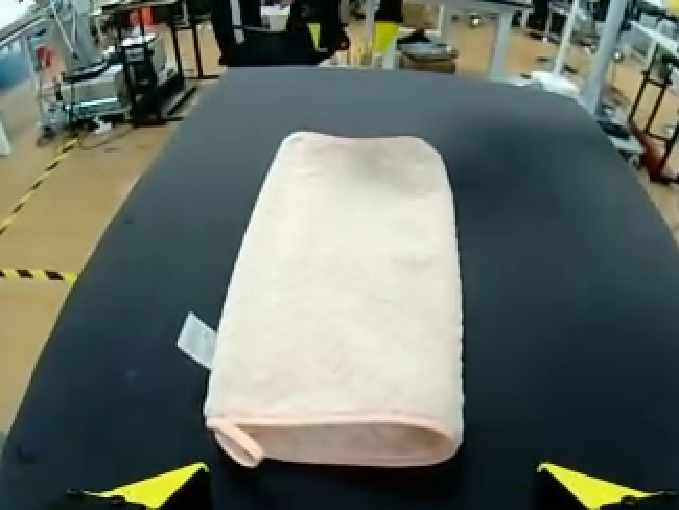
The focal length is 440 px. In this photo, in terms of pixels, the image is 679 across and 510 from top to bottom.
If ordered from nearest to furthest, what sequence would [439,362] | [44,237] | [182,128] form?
[439,362] < [182,128] < [44,237]

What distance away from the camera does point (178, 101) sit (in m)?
2.259

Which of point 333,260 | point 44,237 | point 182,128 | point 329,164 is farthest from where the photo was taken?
point 44,237

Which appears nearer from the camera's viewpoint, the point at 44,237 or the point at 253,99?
the point at 253,99

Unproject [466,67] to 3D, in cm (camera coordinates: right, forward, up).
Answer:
(77.1, 252.0, 118.8)

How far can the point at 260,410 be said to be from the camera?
0.827ft

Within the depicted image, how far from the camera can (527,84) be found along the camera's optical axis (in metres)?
2.288

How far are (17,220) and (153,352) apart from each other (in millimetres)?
1845

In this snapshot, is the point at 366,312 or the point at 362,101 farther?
the point at 362,101

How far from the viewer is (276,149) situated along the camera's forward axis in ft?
1.776

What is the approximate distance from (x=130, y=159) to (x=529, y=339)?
1974 mm

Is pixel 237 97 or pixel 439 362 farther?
pixel 237 97

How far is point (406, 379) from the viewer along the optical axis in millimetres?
265

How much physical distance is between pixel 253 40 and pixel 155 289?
1606 mm

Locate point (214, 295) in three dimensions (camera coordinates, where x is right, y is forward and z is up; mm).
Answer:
(-109, 372, -34)

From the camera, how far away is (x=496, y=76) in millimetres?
1815

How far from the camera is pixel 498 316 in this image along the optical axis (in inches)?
14.10

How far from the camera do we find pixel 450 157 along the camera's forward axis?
534 mm

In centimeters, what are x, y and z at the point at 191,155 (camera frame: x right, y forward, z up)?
(-19.0, 53.8, 13.0)

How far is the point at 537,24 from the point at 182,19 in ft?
10.138

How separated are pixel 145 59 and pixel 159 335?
86.59 inches

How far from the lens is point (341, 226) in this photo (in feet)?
1.239

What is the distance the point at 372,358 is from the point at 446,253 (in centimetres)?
12.1
